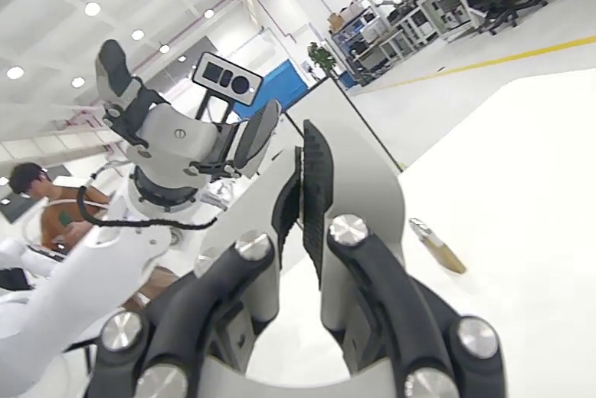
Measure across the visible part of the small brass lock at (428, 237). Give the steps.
Real span ≈ 6.7 cm
Edges: (412, 218), (459, 273)
Span in pixels = √((459 - 412)² + (273 - 218)²) = 72 px
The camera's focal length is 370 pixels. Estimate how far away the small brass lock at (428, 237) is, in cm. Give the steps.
Depth = focal length · real span / span in pixels = 370 · 6.7 / 72 = 34.4 cm
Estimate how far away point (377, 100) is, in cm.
588.0
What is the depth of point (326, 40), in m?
6.52
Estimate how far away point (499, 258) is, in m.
0.33
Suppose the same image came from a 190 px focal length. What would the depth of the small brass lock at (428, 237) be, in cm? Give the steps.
Depth = focal length · real span / span in pixels = 190 · 6.7 / 72 = 17.7 cm
